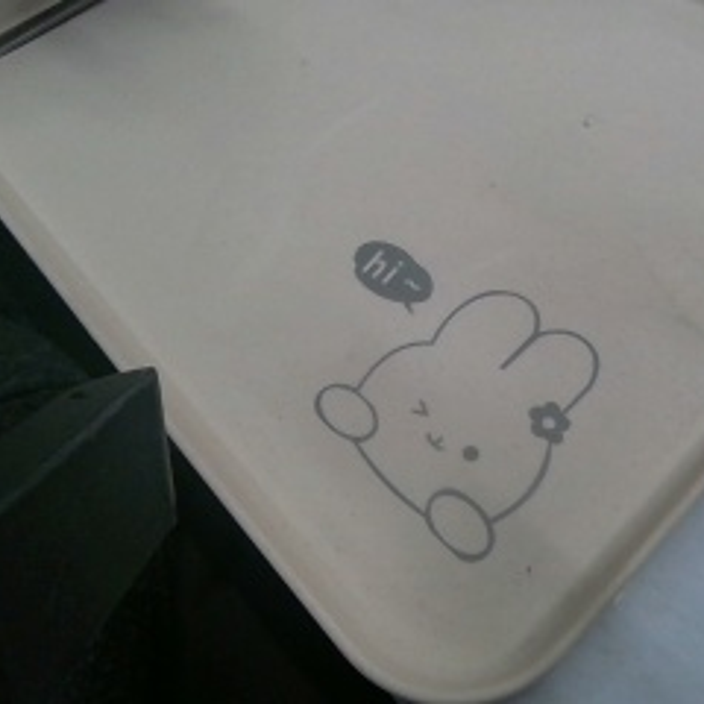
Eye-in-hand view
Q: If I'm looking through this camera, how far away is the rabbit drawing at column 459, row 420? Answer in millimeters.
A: 183 mm
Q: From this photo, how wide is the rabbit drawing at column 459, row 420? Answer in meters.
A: 0.068 m
